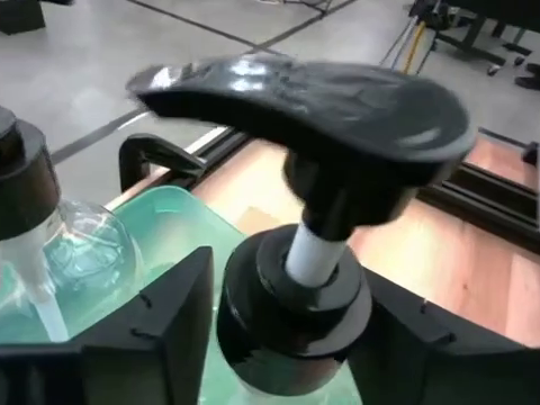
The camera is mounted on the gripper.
true distance the surface at (491,241) to the black collar near (294,303) - 16.4 inches
true distance the surface at (482,282) to the surface at (521,266) - 2.3 inches
true distance the surface at (161,305) to the surface at (368,367) - 1.9 inches
true distance the surface at (311,271) to the surface at (270,286) - 0.4 inches
distant one of the surface at (482,282), the surface at (311,271) - the surface at (482,282)
nearest to cam (the black collar near (294,303)|the surface at (521,266)) - the black collar near (294,303)
